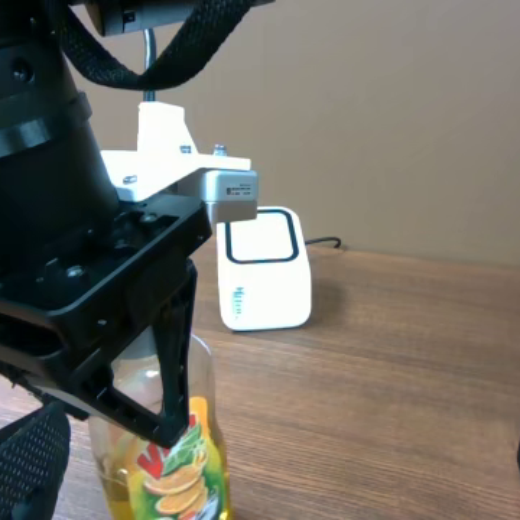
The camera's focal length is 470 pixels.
Using the gripper's own axes, the move from the fingertips to the bottle is 59mm to the left, 109mm down and 77mm forward.
